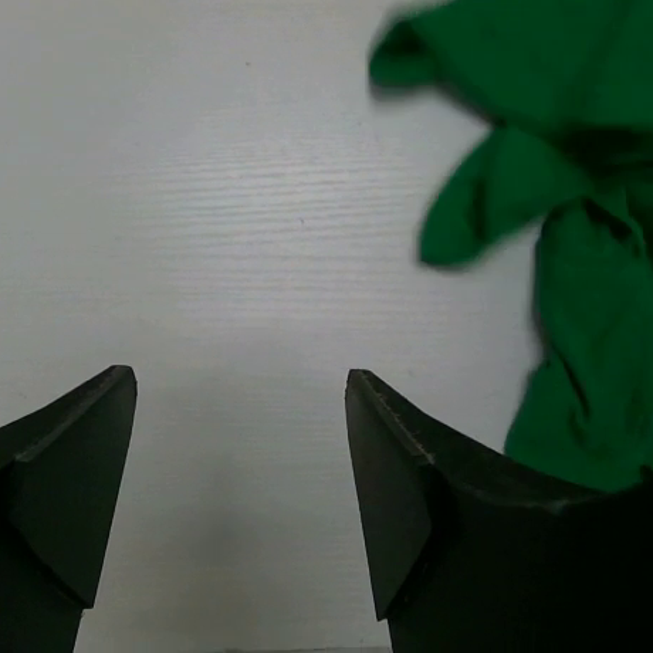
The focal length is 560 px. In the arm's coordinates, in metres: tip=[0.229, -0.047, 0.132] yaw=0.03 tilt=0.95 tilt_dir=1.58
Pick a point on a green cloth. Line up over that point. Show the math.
Green cloth: pixel (591, 67)
Spot straight below the gripper: (241, 369)
Offset right in the picture ≈ 0.167 m
Offset up in the picture ≈ 0.146 m
Picture right, in the arm's axes = (cos(yaw), sin(yaw)) = (cos(0.03), sin(0.03)) = (1.000, 0.030)
Picture up, in the arm's axes = (-sin(yaw), cos(yaw)) = (-0.030, 1.000)
Move = offset right × picture right + offset up × picture up = 0.167 × (1.000, 0.030) + 0.146 × (-0.030, 1.000) = (0.163, 0.151) m
Goal = tip + move = (0.229, -0.047) + (0.163, 0.151) = (0.392, 0.104) m
Distance to move = √(0.163² + 0.151²) = 0.222 m
Lined up before the move (within 0.02 m)? 0.222 ≥ 0.02, so no
